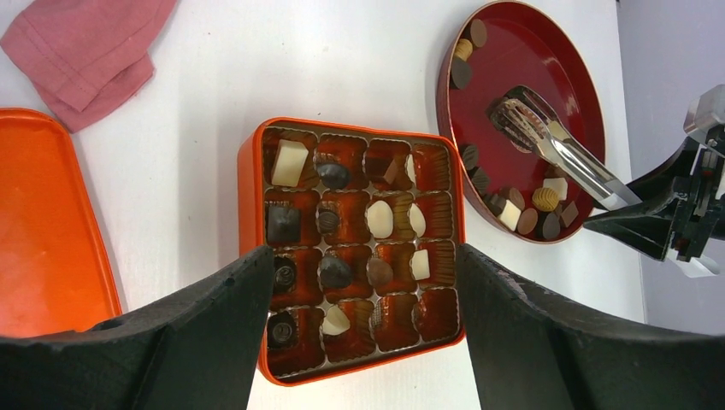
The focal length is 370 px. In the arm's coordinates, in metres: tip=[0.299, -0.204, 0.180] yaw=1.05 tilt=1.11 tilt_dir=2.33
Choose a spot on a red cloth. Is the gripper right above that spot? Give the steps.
Red cloth: at (73, 42)
Spot straight below the gripper: (258, 256)
Offset right in the picture ≈ -0.124 m
Offset up in the picture ≈ 0.126 m
Picture right, in the arm's axes = (cos(yaw), sin(yaw)) = (cos(1.05), sin(1.05)) = (0.498, 0.867)
Picture up, in the arm's axes = (-sin(yaw), cos(yaw)) = (-0.867, 0.498)
Move = offset right × picture right + offset up × picture up = -0.124 × (0.498, 0.867) + 0.126 × (-0.867, 0.498) = (-0.171, -0.045) m
New position = tip + move = (0.299, -0.204) + (-0.171, -0.045) = (0.128, -0.249) m
Length of the move = √((-0.171)² + (-0.045)²) = 0.177 m
Lined up (within 0.02 m)? 0.177 ≥ 0.02, so no
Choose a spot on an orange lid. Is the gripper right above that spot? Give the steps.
Orange lid: at (59, 296)
Spot straight below the gripper: (258, 256)
Offset right in the picture ≈ -0.123 m
Offset up in the picture ≈ -0.025 m
Picture right, in the arm's axes = (cos(yaw), sin(yaw)) = (cos(1.05), sin(1.05)) = (0.498, 0.867)
Picture up, in the arm's axes = (-sin(yaw), cos(yaw)) = (-0.867, 0.498)
Move = offset right × picture right + offset up × picture up = -0.123 × (0.498, 0.867) + (-0.025) × (-0.867, 0.498) = (-0.040, -0.119) m
New position = tip + move = (0.299, -0.204) + (-0.040, -0.119) = (0.259, -0.323) m
Length of the move = √((-0.040)² + (-0.119)²) = 0.126 m
Lined up (within 0.02 m)? 0.126 ≥ 0.02, so no
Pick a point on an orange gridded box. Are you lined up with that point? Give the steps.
Orange gridded box: at (401, 312)
Spot straight below the gripper: (258, 256)
Offset right in the picture ≈ 0.109 m
Offset up in the picture ≈ -0.047 m
Picture right, in the arm's axes = (cos(yaw), sin(yaw)) = (cos(1.05), sin(1.05)) = (0.498, 0.867)
Picture up, in the arm's axes = (-sin(yaw), cos(yaw)) = (-0.867, 0.498)
Move = offset right × picture right + offset up × picture up = 0.109 × (0.498, 0.867) + (-0.047) × (-0.867, 0.498) = (0.095, 0.071) m
New position = tip + move = (0.299, -0.204) + (0.095, 0.071) = (0.394, -0.133) m
Length of the move = √(0.095² + 0.071²) = 0.119 m
Lined up (within 0.02 m)? 0.119 ≥ 0.02, so no
